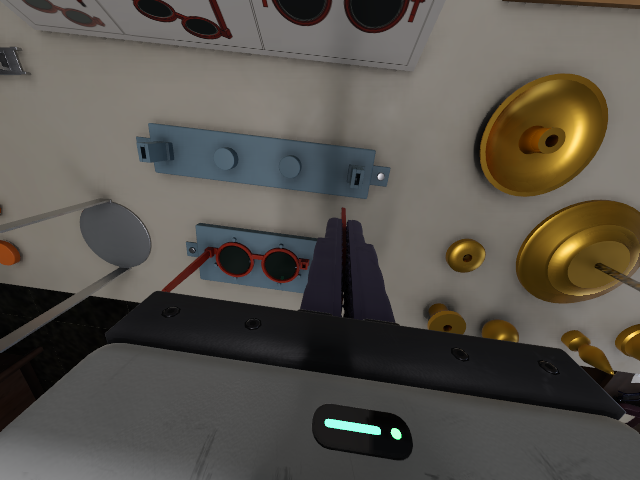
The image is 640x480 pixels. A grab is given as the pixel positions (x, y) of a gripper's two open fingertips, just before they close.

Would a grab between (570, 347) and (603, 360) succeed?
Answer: Yes

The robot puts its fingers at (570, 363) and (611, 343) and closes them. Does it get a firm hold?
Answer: Yes

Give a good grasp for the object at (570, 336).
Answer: [[574, 359], [605, 346]]

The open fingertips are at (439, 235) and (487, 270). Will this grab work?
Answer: Yes

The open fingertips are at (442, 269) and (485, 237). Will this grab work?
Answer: Yes

